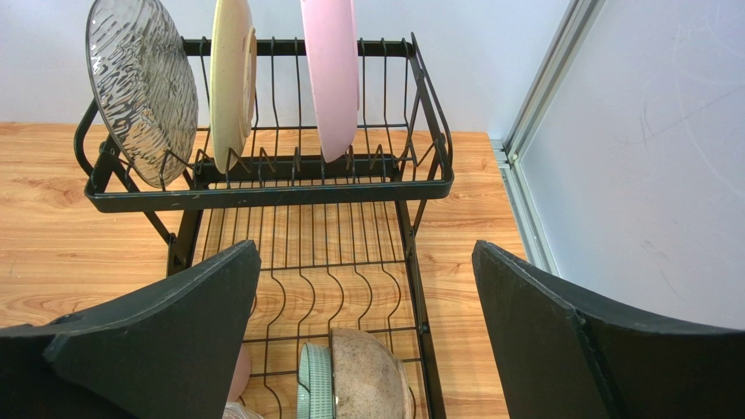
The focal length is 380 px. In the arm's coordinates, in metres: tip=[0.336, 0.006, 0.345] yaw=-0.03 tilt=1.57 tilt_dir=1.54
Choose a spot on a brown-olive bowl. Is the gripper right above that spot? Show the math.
Brown-olive bowl: pixel (372, 380)
Going straight down, the gripper lands at: (354, 383)
Offset right in the image ≈ 0.014 m
Offset up in the image ≈ 0.003 m
Image right, in the arm's axes = (cos(yaw), sin(yaw)) = (cos(-0.03), sin(-0.03)) = (1.000, -0.030)
Image up, in the arm's axes = (-sin(yaw), cos(yaw)) = (0.030, 1.000)
Move = offset right * image right + offset up * image up = 0.014 * (1.000, -0.030) + 0.003 * (0.030, 1.000) = (0.014, 0.003) m
Goal = tip + move = (0.336, 0.006) + (0.014, 0.003) = (0.350, 0.009) m
Distance to move = sqrt(0.014^2 + 0.003^2) = 0.014 m
Lined up (within 0.02 m)? 0.014 < 0.02, so yes
